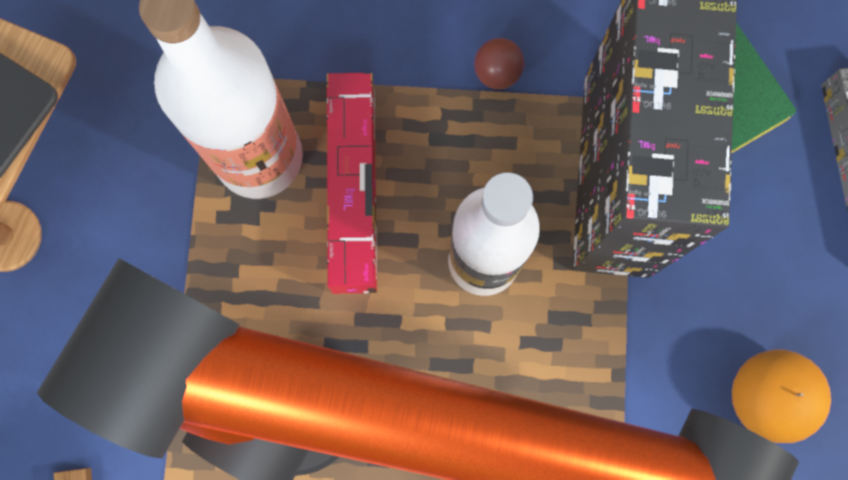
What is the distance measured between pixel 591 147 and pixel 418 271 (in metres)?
0.18

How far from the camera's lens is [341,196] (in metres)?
0.77

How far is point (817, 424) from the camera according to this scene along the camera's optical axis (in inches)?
28.77

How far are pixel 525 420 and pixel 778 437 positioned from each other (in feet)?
0.94

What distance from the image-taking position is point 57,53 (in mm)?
713

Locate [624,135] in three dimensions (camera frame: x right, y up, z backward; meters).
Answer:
(0.130, 0.068, -0.622)

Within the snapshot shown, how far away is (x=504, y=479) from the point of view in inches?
21.55

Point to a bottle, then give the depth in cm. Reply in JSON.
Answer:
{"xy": [493, 235], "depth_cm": 62.5}

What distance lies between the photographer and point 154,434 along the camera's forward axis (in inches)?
18.98

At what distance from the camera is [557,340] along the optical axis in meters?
0.80

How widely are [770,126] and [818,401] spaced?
0.762 ft

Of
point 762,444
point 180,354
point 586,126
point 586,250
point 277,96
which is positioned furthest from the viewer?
point 586,126

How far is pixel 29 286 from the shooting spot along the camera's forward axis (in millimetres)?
806

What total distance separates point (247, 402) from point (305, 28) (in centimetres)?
44.4

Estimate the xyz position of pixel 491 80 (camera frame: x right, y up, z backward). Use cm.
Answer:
(5.7, 13.4, -80.7)

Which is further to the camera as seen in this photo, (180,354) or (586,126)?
(586,126)

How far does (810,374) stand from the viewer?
0.73m

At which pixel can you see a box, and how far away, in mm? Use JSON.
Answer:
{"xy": [351, 183], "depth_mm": 772}

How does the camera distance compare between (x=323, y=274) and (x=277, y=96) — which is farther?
(x=323, y=274)
